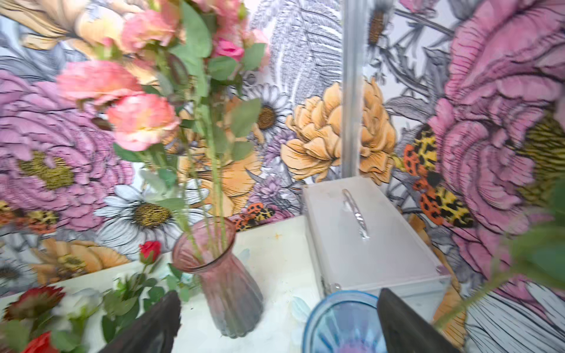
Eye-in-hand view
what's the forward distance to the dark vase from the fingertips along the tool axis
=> 160 mm
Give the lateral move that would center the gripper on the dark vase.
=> Left: 80 mm
